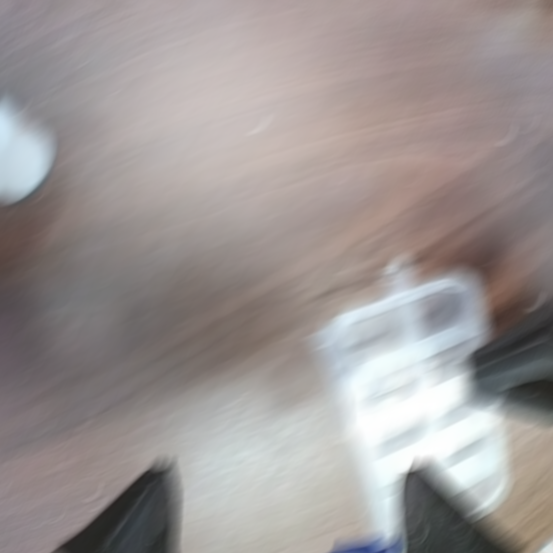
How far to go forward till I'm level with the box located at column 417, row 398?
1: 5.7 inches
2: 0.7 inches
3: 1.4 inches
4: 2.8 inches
4
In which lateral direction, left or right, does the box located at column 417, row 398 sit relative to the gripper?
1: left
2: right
2
